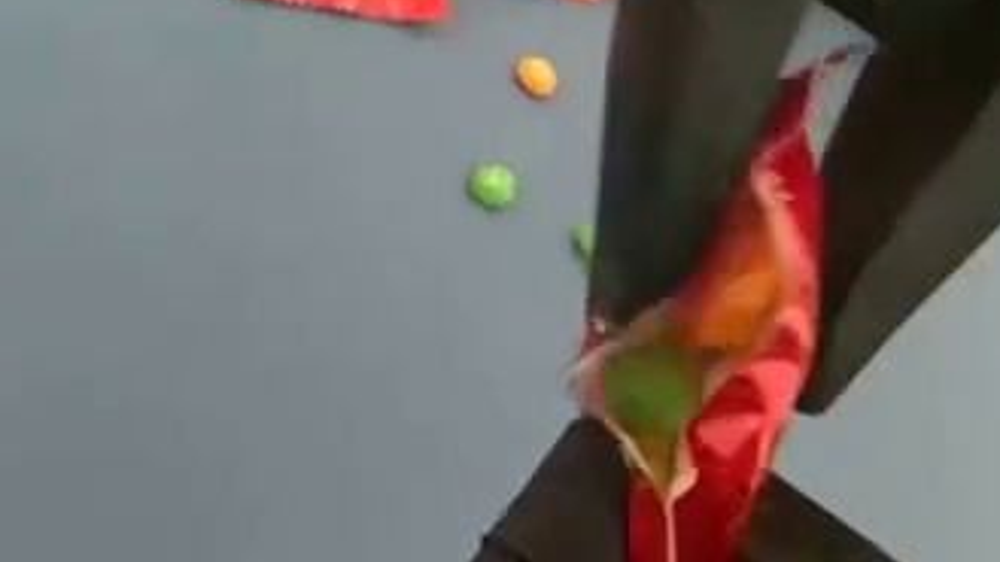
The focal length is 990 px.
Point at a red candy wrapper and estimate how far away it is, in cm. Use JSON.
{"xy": [688, 381], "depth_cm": 8.6}
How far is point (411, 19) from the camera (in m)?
0.323
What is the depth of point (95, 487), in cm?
20.1
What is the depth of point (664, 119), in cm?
8.9
